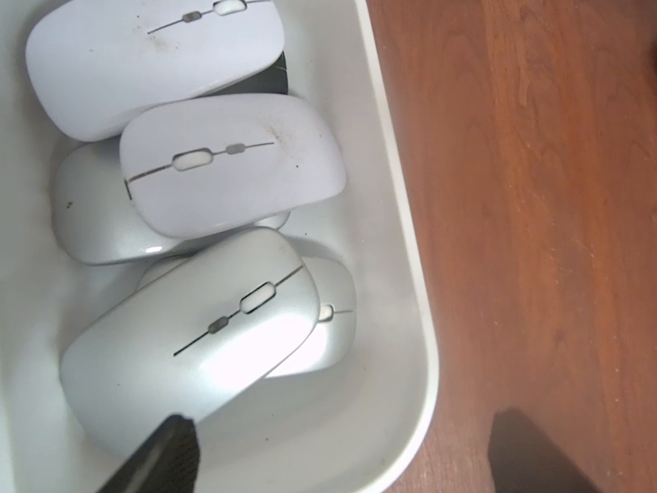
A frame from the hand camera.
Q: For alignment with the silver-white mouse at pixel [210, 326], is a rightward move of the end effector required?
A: nope
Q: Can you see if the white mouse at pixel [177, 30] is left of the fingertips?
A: yep
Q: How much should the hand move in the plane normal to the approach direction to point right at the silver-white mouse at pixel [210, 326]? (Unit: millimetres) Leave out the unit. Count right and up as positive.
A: (-57, -38)
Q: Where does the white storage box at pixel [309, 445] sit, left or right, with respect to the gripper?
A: left
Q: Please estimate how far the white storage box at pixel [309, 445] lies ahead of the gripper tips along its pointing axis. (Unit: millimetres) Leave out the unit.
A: 65
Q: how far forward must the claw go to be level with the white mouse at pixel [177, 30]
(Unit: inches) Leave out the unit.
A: 5
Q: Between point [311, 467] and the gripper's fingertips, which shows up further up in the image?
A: the gripper's fingertips
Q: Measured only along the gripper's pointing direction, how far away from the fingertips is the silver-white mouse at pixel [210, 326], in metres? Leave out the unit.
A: 0.07
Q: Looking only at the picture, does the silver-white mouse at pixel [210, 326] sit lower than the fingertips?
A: nope
